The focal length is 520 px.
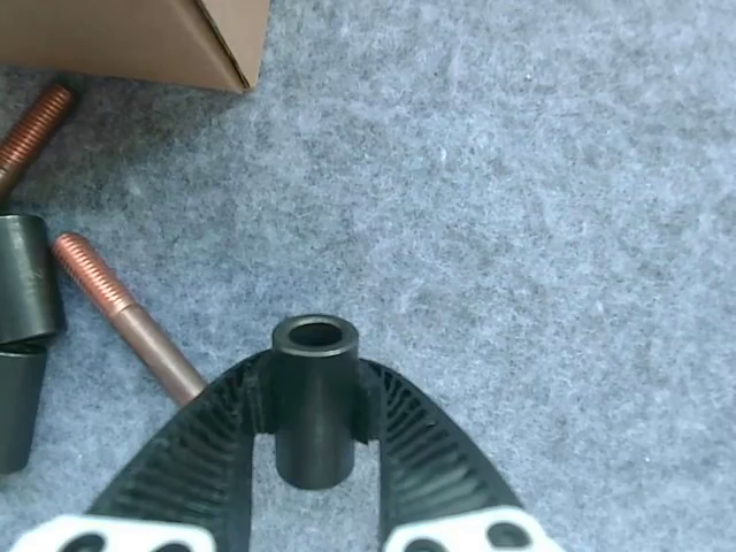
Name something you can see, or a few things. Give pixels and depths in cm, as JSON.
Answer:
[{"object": "black sleeve", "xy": [313, 443], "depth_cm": 11.0}]

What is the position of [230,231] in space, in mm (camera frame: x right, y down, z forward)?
(-37, -11, 152)

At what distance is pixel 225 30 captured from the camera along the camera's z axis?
12.2 cm

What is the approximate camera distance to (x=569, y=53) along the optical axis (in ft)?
0.498

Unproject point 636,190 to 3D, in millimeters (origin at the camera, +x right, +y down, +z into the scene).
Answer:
(79, -22, 150)

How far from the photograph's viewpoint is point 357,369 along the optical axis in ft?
0.366

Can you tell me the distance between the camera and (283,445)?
4.46 inches

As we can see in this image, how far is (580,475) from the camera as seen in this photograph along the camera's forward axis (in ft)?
0.484

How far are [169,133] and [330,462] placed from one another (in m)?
0.103

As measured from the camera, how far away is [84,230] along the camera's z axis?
15.3 centimetres

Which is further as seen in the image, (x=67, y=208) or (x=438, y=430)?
(x=67, y=208)

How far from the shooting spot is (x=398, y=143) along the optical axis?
15.2 cm

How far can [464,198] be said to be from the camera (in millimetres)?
150

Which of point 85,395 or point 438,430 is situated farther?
point 85,395

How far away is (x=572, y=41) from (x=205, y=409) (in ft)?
0.457

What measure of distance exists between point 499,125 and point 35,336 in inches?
5.52

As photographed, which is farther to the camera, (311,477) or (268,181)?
(268,181)
